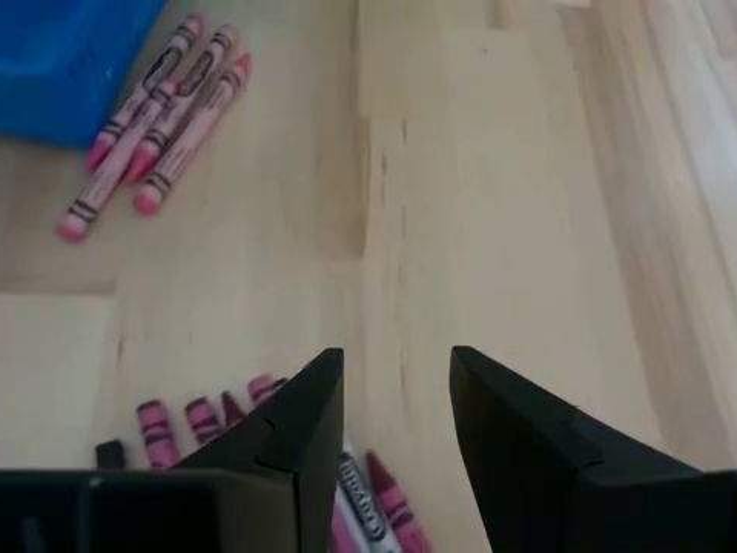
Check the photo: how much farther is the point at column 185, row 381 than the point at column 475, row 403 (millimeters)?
81 millimeters farther.
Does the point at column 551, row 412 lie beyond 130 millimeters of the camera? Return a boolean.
False
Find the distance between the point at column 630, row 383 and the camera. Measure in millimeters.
The point at column 630, row 383 sits about 193 millimeters away.
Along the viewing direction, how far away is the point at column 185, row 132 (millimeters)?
It's roughly 203 millimeters from the lens.
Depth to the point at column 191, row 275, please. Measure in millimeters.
Somewhere near 186 millimeters.
